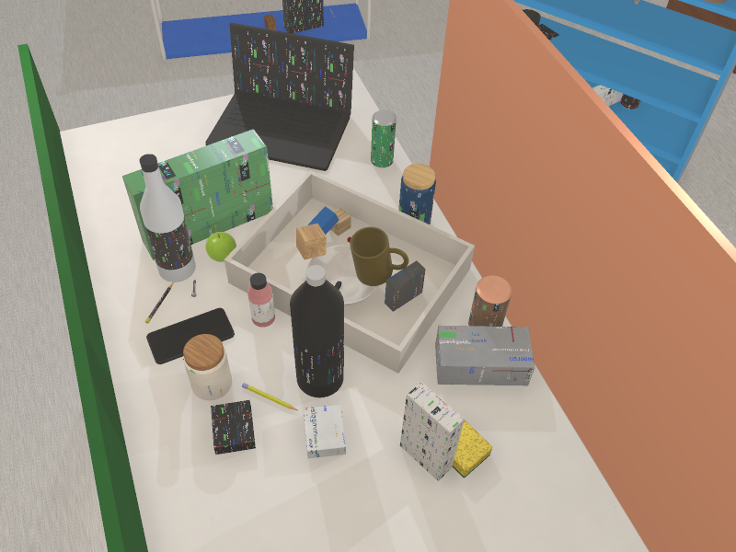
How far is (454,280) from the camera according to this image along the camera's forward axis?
1500 mm

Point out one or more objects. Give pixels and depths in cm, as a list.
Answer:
- can (383,138): 169.8 cm

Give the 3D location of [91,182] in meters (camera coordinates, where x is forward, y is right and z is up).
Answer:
(1.719, -0.624, 0.211)

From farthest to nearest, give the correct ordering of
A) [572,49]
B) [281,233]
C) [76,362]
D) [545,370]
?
[572,49], [545,370], [281,233], [76,362]

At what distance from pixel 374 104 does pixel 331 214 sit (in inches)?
18.06

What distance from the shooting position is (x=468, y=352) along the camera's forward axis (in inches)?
54.49

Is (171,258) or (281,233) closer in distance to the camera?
(171,258)

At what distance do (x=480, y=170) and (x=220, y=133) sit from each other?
28.01 inches

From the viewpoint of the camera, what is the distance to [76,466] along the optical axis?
2058 mm

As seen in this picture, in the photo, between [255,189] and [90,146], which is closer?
[255,189]

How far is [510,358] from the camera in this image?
1.379 metres

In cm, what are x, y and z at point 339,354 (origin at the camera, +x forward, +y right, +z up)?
(131.3, -5.0, -13.6)

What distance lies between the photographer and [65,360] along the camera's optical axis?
2265 millimetres

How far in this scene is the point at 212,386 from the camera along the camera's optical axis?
1.341 m

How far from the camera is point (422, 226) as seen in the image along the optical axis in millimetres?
1566

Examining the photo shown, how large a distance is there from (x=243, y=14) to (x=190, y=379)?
2455 mm

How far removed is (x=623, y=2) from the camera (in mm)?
2523

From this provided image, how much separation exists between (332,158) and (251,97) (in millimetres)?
289
